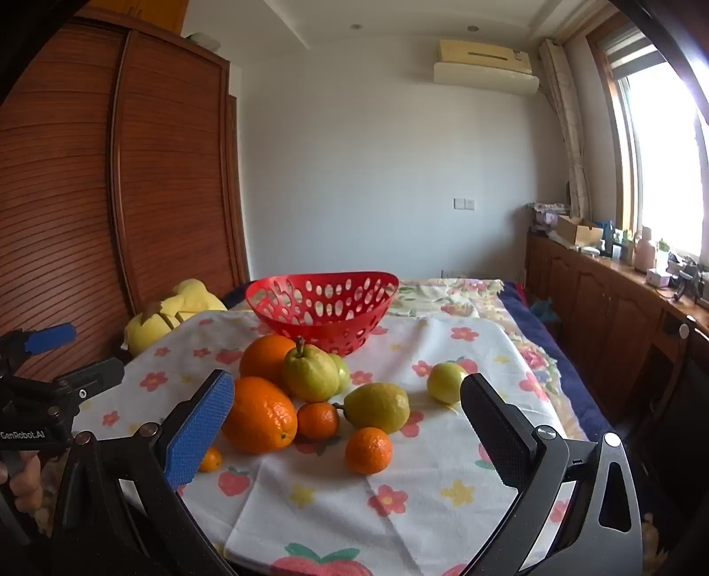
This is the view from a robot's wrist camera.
Camera distance of pixel 123,332? A rough figure will do.
=> The camera is 29 inches from pixel 123,332.
Which of these is closer to the viewer: pixel 385,199 or the lemon at 377,406?
=> The nearer one is the lemon at 377,406.
What's the distance to pixel 153,264 from the camera position? A rough figure will do.
=> 34 inches.
From this vantage point, how far off is pixel 387,153? A rough figure will do.
=> Around 76 inches.
how far away is pixel 264,305 from the camera in this shot
A rough figure will do.
=> Close to 18 inches.
Hey, which is nearer the camera, pixel 244,254 or pixel 205,263?
=> Pixel 205,263 is in front.
Estimate, in the real 3D scene, the distance from pixel 385,199 to the lemon at 377,406. A rough figure will do.
=> Somewhere around 80 inches.
how far is pixel 387,153 from pixel 264,305 in real life
A rough figure will do.
=> That's roughly 75 inches.
